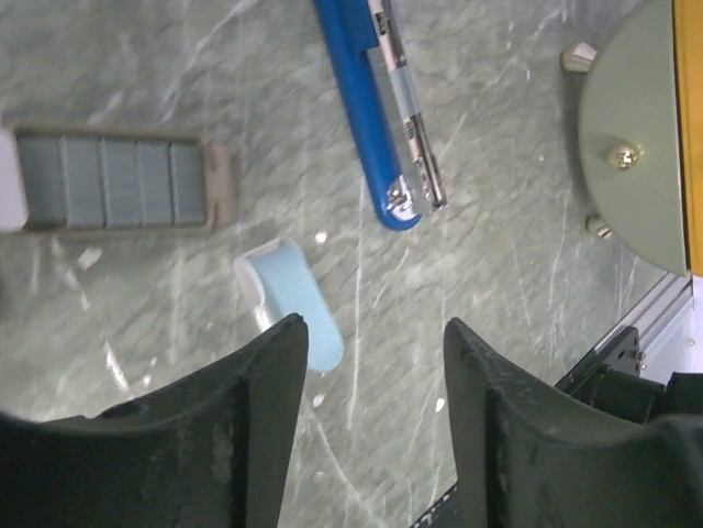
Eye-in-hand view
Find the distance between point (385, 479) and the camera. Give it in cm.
31.9
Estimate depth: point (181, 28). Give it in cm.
21.7
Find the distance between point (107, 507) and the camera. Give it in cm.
5.4
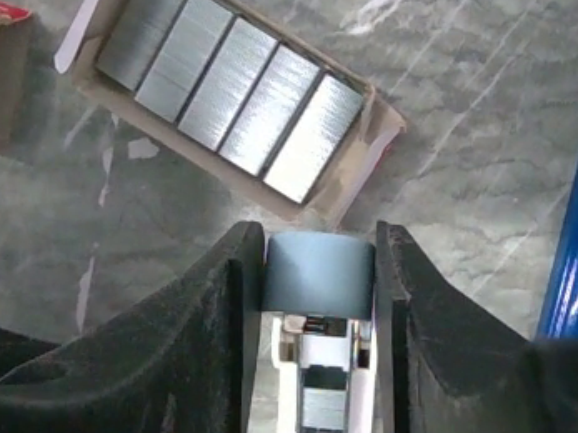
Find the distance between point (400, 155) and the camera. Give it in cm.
19.5
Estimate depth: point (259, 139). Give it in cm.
19.3
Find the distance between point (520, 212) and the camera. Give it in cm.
19.5
